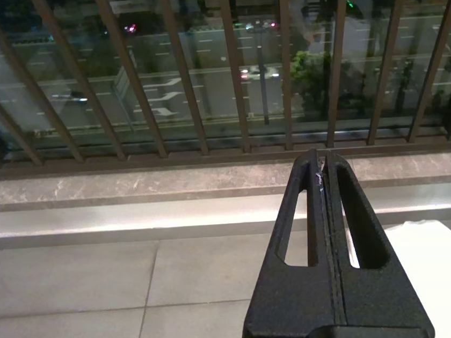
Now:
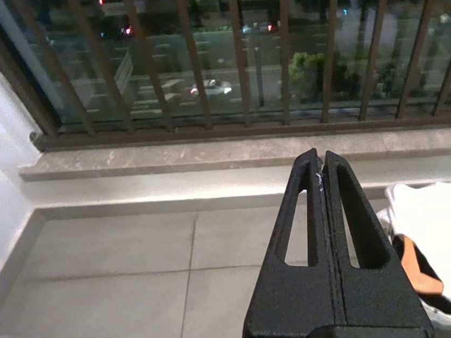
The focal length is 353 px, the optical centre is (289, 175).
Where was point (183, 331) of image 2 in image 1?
out of view
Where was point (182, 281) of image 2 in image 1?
[137, 320]
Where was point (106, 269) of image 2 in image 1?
[56, 305]
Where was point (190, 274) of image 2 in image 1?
[146, 311]
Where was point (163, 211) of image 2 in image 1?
[122, 240]
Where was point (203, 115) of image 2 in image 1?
[155, 143]
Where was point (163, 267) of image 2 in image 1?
[117, 303]
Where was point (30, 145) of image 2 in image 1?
out of view
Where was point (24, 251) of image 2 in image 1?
out of view
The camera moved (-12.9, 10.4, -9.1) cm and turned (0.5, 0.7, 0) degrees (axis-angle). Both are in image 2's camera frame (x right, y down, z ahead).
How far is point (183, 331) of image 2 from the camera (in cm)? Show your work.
Same point in image 1: out of view, so can't triangulate
Estimated depth ≈ 104.5 cm
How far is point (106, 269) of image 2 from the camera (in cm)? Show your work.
Same point in image 1: (56, 305)
Lens distortion: small
Without the rotation = (56, 305) rotated by (-0.5, -0.7, 0) degrees = (49, 310)
Disparity in x = 49 − 106 = -57 px
Pixels from centre = 49 − 289 = -240 px
Depth = (focal length × move right − pixels from centre × move ahead) ÷ disparity = (353 × (-12.9) − (-240) × (-9.1)) ÷ (-57) = (-4553.7 − 2184) ÷ (-57) = -6737.7 ÷ (-57) = 118.2 cm
